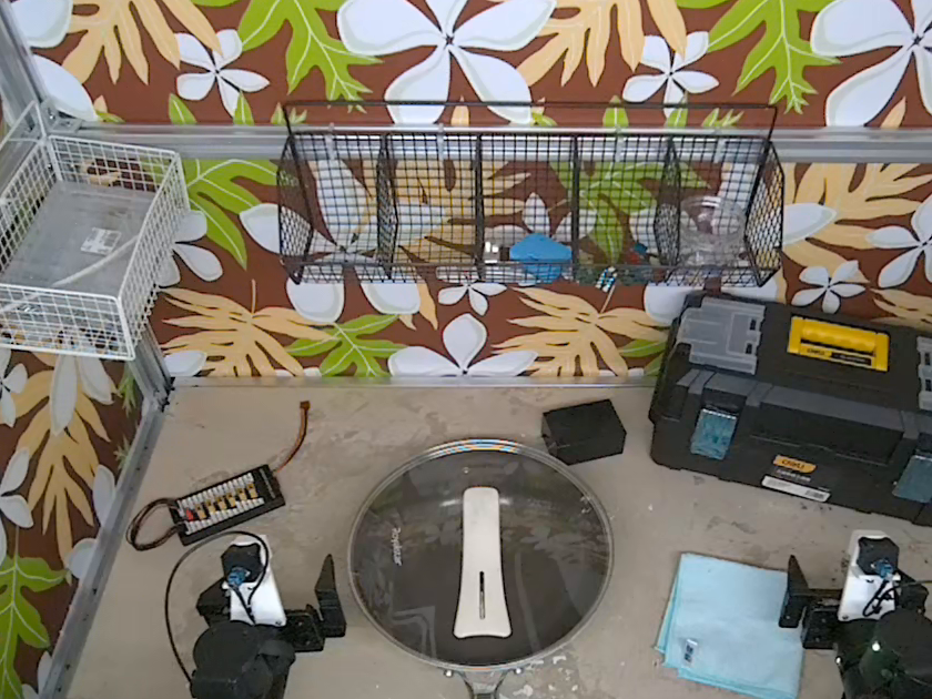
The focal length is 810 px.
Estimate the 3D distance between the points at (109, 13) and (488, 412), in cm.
65.7
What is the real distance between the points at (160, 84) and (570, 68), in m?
0.462
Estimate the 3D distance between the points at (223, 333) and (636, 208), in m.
0.628
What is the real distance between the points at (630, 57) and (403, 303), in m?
0.456
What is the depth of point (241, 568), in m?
0.754
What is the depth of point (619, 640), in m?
0.964
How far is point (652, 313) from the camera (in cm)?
117.3
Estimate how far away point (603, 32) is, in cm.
86.8
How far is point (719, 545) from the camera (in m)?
1.056
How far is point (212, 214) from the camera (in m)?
1.050
